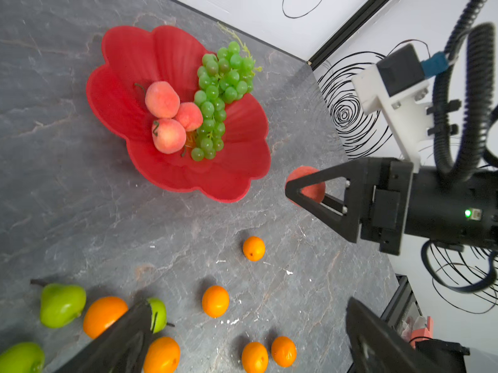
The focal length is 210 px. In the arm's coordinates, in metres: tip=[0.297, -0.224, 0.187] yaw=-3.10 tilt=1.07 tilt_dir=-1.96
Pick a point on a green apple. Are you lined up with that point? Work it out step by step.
Green apple: pixel (62, 298)
Spot straight below the gripper: (148, 302)
Gap right in the image ≈ -0.072 m
Gap up in the image ≈ 0.003 m
Image right, in the arm's axes = (cos(yaw), sin(yaw)) = (cos(-3.10), sin(-3.10)) = (-0.999, -0.042)
Image up, in the arm's axes = (-sin(yaw), cos(yaw)) = (0.042, -0.999)
Move = gap right * image right + gap up * image up = -0.072 * (-0.999, -0.042) + 0.003 * (0.042, -0.999) = (0.072, 0.000) m
New position = tip + move = (0.297, -0.224) + (0.072, 0.000) = (0.369, -0.224) m
Distance to move = sqrt(0.072^2 + 0.000^2) = 0.072 m
Lined up (within 0.02 m)? 0.072 >= 0.02, so no
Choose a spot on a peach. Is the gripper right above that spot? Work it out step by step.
Peach: pixel (161, 99)
Spot straight below the gripper: (148, 302)
Gap right in the image ≈ -0.038 m (measured parallel to the ground, though from here the point appears right of the landing spot)
Gap up in the image ≈ 0.208 m
Image right, in the arm's axes = (cos(yaw), sin(yaw)) = (cos(-3.10), sin(-3.10)) = (-0.999, -0.042)
Image up, in the arm's axes = (-sin(yaw), cos(yaw)) = (0.042, -0.999)
Move = gap right * image right + gap up * image up = -0.038 * (-0.999, -0.042) + 0.208 * (0.042, -0.999) = (0.047, -0.206) m
New position = tip + move = (0.297, -0.224) + (0.047, -0.206) = (0.344, -0.430) m
Distance to move = sqrt(0.047^2 + (-0.206)^2) = 0.211 m
Lined up (within 0.02 m)? 0.211 >= 0.02, so no
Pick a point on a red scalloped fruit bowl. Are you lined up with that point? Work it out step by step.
Red scalloped fruit bowl: pixel (147, 57)
Spot straight below the gripper: (148, 302)
Gap right in the image ≈ -0.064 m
Gap up in the image ≈ 0.282 m
Image right, in the arm's axes = (cos(yaw), sin(yaw)) = (cos(-3.10), sin(-3.10)) = (-0.999, -0.042)
Image up, in the arm's axes = (-sin(yaw), cos(yaw)) = (0.042, -0.999)
Move = gap right * image right + gap up * image up = -0.064 * (-0.999, -0.042) + 0.282 * (0.042, -0.999) = (0.076, -0.279) m
New position = tip + move = (0.297, -0.224) + (0.076, -0.279) = (0.373, -0.503) m
Distance to move = sqrt(0.076^2 + (-0.279)^2) = 0.289 m
Lined up (within 0.02 m)? 0.289 >= 0.02, so no
